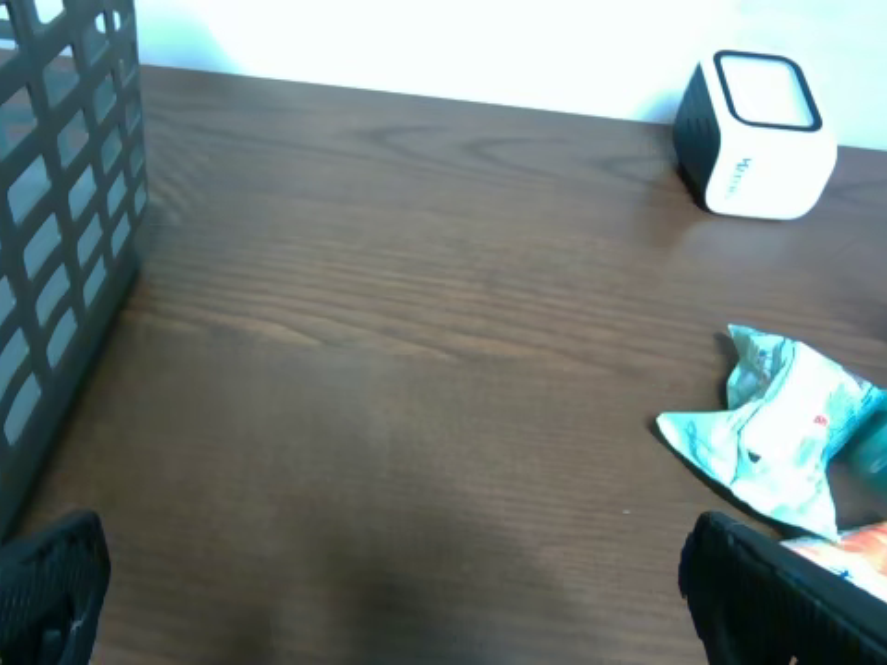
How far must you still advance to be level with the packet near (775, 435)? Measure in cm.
15.0 cm.
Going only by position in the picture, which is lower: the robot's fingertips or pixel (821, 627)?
Pixel (821, 627).
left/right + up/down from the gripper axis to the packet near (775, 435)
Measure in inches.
6.8 in right, then 3.4 in down.
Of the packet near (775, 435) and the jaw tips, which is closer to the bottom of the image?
The jaw tips.
